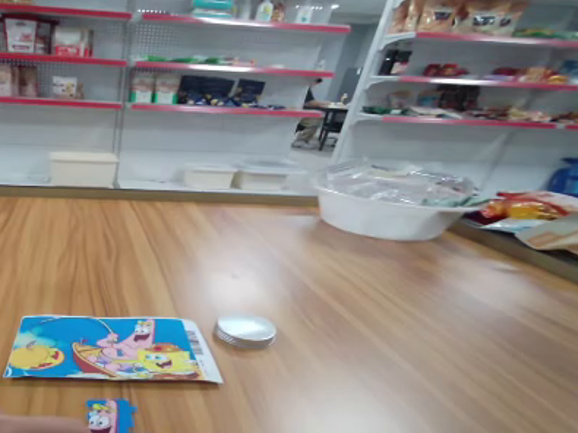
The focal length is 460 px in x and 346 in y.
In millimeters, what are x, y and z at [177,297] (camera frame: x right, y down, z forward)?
(-111, 113, 471)

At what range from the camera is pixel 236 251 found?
0.65 metres

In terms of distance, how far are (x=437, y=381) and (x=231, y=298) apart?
19.3 centimetres

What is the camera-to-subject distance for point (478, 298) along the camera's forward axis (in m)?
0.63

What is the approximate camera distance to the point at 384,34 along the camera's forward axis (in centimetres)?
319.4

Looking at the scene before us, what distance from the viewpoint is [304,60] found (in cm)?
332.7

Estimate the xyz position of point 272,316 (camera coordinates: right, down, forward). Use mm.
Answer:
(-17, 131, 477)

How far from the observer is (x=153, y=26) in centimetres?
258.1

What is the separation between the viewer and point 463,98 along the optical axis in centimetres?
385.6

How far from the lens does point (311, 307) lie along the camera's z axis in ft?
1.69

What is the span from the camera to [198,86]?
2826mm

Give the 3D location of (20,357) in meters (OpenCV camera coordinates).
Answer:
(-0.200, 0.147, 0.305)

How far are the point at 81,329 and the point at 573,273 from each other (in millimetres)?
639

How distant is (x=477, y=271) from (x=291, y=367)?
412mm

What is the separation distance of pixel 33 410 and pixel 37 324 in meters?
0.12

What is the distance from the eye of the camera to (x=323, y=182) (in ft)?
2.82
